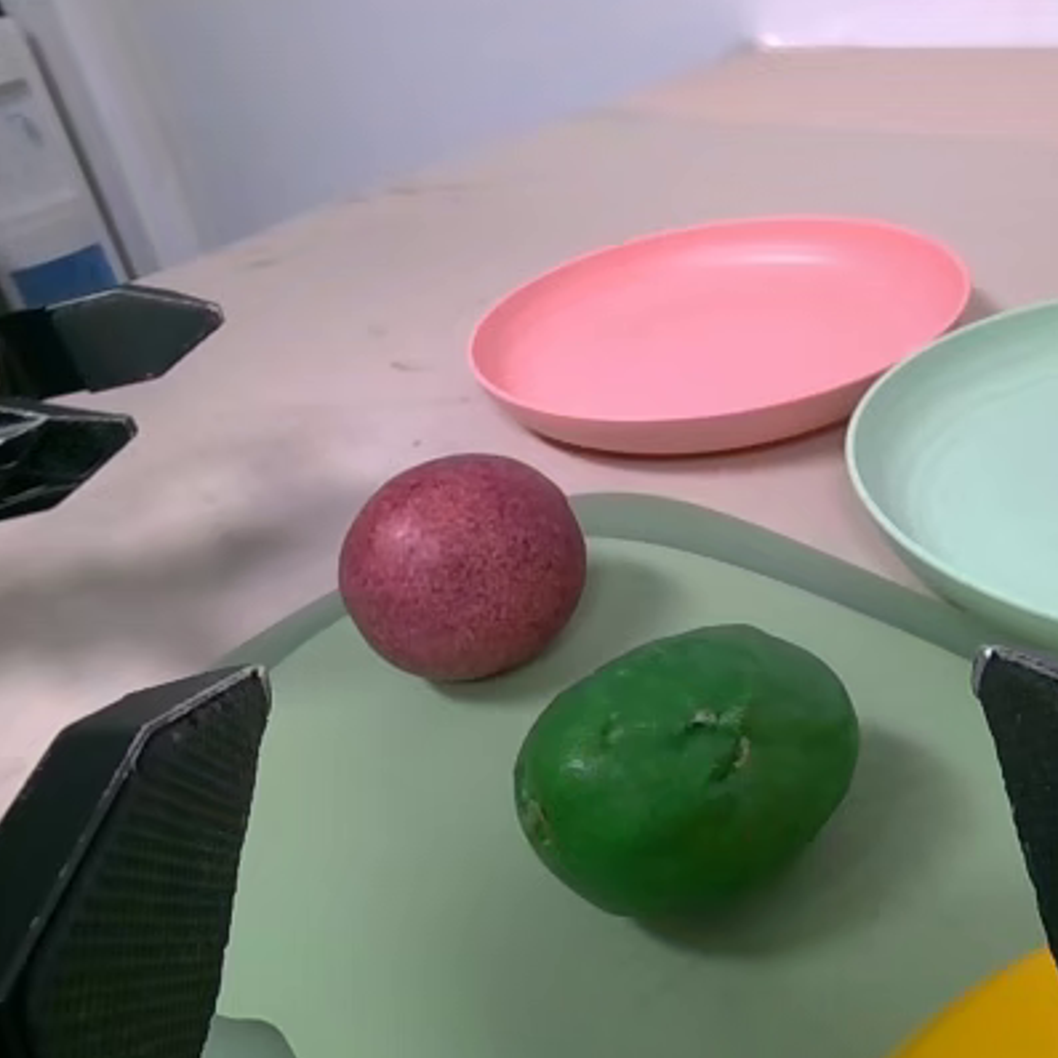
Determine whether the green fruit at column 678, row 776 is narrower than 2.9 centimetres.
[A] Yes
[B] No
B
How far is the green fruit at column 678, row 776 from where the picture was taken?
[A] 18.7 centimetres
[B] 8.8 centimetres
A
